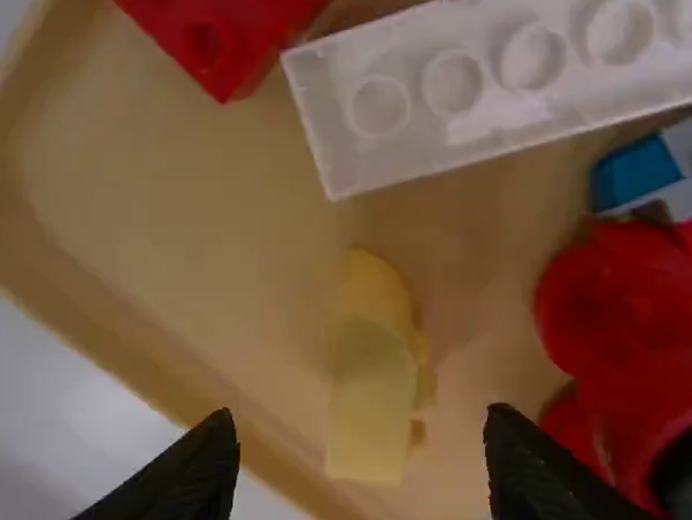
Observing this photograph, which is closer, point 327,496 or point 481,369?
point 481,369

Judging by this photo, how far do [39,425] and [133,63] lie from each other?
13.2 cm

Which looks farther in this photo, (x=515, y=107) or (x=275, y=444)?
(x=275, y=444)

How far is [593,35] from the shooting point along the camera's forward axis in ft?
0.286

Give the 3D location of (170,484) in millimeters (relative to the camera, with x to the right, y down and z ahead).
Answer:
(-25, 32, 63)

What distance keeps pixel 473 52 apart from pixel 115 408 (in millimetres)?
155

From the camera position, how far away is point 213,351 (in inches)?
5.48

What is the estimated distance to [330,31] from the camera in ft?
0.334

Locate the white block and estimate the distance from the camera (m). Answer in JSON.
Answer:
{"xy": [500, 84], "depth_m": 0.093}

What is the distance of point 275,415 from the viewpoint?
0.147 metres

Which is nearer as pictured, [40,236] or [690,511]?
[690,511]

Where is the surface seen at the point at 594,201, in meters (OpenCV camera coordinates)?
(0.060, -0.014, 0.106)

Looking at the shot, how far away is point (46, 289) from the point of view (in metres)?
0.129

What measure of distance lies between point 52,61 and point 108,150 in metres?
0.022

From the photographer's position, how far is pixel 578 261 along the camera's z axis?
0.345 ft

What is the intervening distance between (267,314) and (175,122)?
0.057m

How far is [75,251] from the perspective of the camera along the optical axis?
0.428ft

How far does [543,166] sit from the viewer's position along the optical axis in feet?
0.355
